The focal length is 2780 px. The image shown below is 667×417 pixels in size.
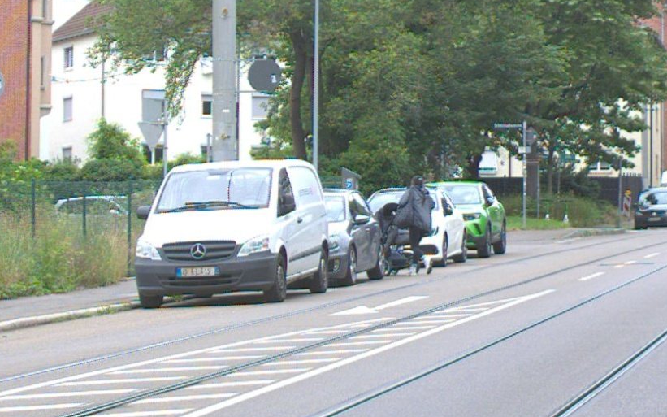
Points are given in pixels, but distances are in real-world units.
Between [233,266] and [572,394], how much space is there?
52.9ft

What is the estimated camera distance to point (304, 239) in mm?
35512

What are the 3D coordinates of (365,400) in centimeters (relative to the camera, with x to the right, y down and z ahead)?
(22, 130, 1897)

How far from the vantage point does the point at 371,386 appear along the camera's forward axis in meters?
20.1

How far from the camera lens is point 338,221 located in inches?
1483

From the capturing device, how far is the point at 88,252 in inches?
1539

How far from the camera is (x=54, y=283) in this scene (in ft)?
121

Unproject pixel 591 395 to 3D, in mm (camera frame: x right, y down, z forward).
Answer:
(1786, 1287, 19355)

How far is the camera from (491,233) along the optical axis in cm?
5182

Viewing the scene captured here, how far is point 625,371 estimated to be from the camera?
21.7 m

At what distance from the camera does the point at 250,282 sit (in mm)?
35256

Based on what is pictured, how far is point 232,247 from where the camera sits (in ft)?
116

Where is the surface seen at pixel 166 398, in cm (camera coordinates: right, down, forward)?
(-116, 132, 1940)
